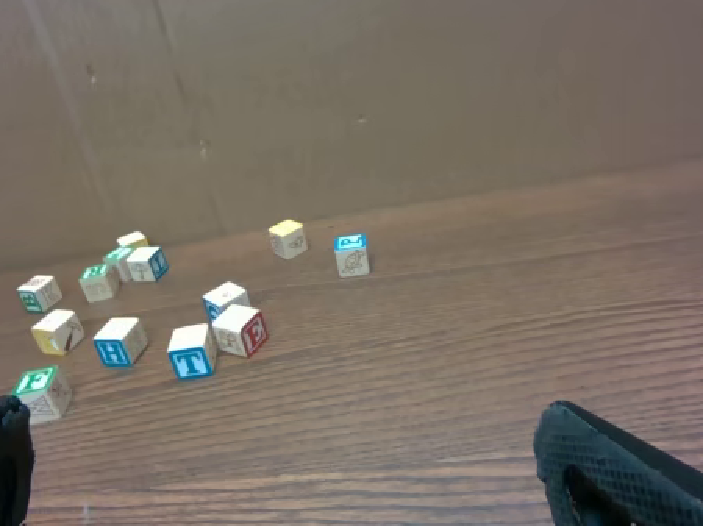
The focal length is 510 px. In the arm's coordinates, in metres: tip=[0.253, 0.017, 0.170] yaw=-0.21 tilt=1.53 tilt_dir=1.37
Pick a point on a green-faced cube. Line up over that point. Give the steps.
Green-faced cube: at (41, 390)
Going straight down, the gripper lands: below the image
Error right in the image ~ -0.233 m
Error up in the image ~ 0.220 m
Image right, in the arm's axes = (cos(yaw), sin(yaw)) = (cos(-0.21), sin(-0.21)) = (0.978, -0.208)
Image up, in the arm's axes = (-sin(yaw), cos(yaw)) = (0.208, 0.978)
Move = error right * image right + error up * image up = -0.233 * (0.978, -0.208) + 0.220 * (0.208, 0.978) = (-0.182, 0.264) m
New position = tip + move = (0.253, 0.017) + (-0.182, 0.264) = (0.071, 0.281) m
Distance to move = sqrt((-0.182)**2 + 0.264**2) = 0.321 m
Lined up before the move (within 0.02 m)? 0.321 >= 0.02, so no
